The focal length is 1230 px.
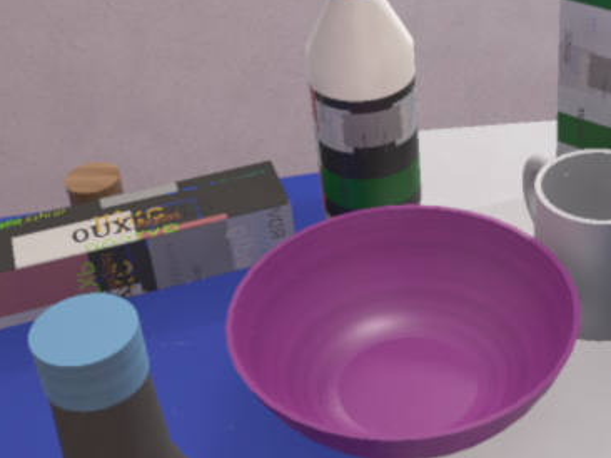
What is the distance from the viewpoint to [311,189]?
0.791 meters

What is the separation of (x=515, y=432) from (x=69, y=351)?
1.058 ft

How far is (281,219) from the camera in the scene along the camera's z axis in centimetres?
71.9

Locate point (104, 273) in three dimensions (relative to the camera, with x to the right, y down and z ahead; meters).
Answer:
(-0.114, 0.025, 0.707)

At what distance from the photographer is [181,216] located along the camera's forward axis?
71.3 cm

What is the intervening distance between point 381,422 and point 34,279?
8.53 inches

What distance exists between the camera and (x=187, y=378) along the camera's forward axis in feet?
2.174

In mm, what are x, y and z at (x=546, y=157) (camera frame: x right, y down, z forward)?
(133, -39, 670)

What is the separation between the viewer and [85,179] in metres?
0.748

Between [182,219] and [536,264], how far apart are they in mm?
207

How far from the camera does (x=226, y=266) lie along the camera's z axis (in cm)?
72.7

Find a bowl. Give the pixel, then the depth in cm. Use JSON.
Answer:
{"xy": [403, 330], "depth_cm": 66.6}

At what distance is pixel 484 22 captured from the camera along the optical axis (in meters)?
1.155

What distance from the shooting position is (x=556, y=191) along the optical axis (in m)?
0.662
